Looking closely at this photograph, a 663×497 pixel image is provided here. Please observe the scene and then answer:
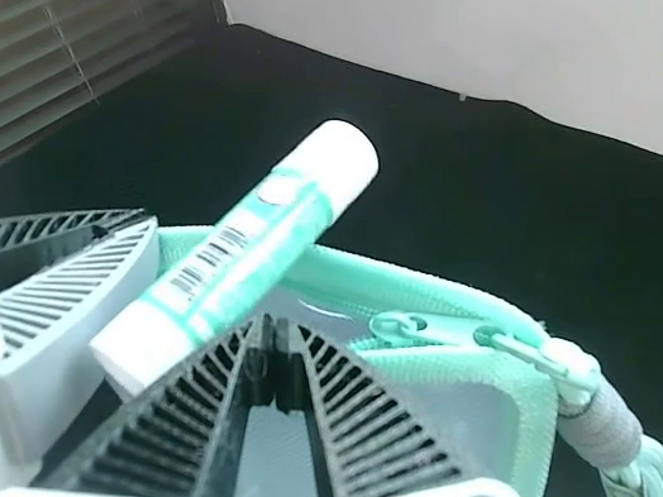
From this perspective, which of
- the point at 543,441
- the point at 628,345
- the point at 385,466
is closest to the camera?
the point at 385,466

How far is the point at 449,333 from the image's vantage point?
0.134 m

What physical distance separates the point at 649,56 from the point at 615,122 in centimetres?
6.9

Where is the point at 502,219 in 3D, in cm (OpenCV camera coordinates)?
(13.2, -2.3, 45.1)

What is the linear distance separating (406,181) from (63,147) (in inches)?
15.99

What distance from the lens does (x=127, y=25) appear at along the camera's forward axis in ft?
2.190

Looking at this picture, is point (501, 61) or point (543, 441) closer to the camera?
point (543, 441)

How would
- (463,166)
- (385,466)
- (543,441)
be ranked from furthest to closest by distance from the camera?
(463,166) > (543,441) > (385,466)

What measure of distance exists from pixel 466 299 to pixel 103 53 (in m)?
0.649

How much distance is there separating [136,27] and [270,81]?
0.592ft

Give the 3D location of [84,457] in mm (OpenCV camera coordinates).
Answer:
(-37, 32, 86)

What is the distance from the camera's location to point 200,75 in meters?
0.706

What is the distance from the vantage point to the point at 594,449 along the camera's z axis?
0.146 m

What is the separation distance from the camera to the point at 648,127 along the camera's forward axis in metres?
0.443

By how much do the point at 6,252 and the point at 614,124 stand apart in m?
0.455

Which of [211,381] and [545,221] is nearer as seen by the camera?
[211,381]

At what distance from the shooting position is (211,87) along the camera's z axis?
677mm

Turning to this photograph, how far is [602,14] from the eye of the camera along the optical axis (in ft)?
1.313

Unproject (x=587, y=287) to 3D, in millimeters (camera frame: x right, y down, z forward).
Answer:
(170, 26, 394)

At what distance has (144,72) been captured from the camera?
0.716m

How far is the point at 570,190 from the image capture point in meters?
0.456

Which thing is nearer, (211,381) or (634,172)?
(211,381)
